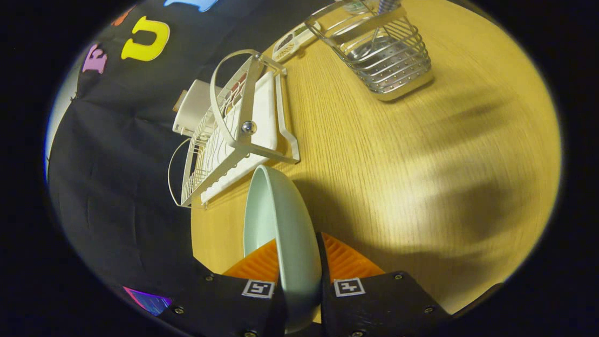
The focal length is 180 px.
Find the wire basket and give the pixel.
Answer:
(382,56)

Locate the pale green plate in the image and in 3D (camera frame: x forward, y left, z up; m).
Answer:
[280, 234], at (0.087, 0.010, -0.040)

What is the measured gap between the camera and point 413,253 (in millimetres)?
96

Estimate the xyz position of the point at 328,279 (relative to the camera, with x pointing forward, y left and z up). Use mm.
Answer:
(74, -15, -66)

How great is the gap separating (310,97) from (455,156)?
0.210 m

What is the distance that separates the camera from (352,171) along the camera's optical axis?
15.9 centimetres

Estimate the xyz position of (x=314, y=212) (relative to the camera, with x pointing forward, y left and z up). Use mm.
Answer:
(177, -15, -53)

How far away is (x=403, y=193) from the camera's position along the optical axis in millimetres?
119

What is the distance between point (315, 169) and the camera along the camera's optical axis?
0.194 m

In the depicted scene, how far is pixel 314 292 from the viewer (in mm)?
70

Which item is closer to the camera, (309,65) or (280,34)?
(309,65)

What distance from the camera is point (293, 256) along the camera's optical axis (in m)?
0.080

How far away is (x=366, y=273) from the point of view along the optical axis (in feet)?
0.247

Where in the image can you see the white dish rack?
(236, 125)

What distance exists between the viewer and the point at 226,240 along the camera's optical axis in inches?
12.72

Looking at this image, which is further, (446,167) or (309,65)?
(309,65)

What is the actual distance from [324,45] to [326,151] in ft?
0.910

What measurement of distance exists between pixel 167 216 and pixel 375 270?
1.033 metres

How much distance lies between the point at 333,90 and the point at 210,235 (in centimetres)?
47.9

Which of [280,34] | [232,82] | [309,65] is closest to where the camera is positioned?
[309,65]
